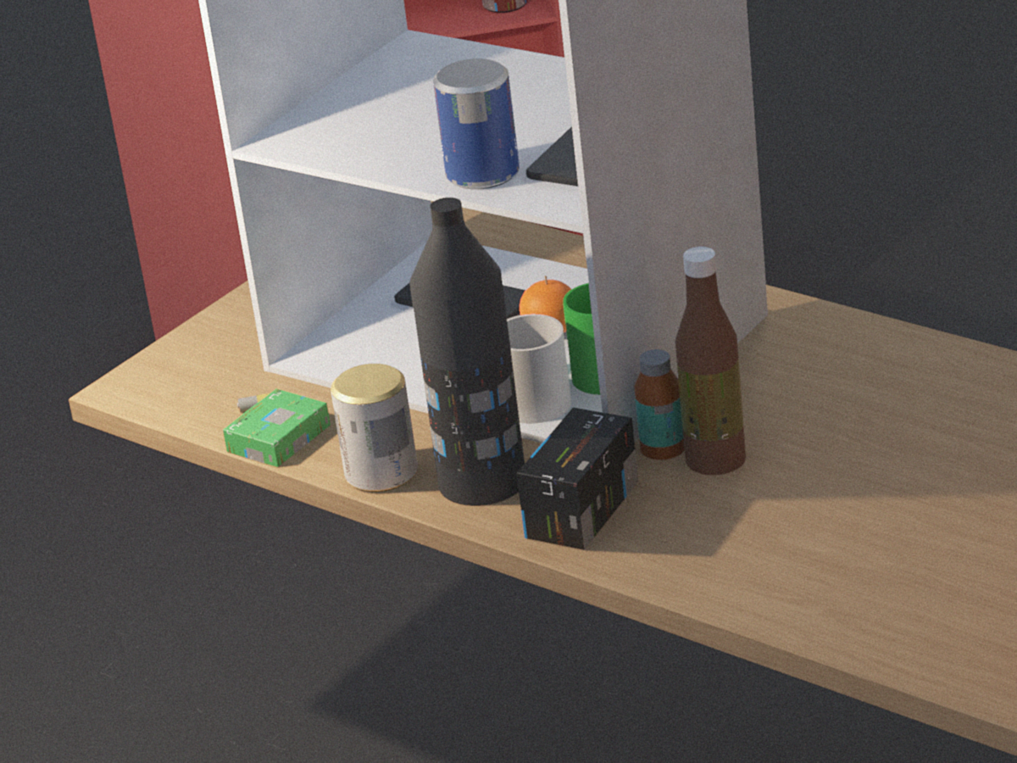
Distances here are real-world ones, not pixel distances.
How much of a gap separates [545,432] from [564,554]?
0.208 metres

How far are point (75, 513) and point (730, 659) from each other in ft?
3.304

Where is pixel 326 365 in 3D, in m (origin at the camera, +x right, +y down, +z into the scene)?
(-0.194, -0.017, 3.034)

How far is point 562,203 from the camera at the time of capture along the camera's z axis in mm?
2739

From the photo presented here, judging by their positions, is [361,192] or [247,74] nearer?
[247,74]

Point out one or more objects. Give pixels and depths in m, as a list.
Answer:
- box (577, 478): 2.667 m

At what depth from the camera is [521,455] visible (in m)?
2.792

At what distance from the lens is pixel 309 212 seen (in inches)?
120.11

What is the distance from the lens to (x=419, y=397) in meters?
2.958

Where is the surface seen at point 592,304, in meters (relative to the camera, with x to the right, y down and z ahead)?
(0.081, -0.074, 2.736)

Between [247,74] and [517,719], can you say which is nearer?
[247,74]

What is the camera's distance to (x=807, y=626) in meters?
2.559

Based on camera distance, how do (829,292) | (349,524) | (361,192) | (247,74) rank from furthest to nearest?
(829,292), (349,524), (361,192), (247,74)

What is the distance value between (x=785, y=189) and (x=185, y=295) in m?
1.040

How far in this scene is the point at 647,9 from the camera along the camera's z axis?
2695 millimetres

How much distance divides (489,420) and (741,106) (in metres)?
0.437

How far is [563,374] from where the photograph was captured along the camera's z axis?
9.455 feet

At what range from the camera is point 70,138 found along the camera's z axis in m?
5.055
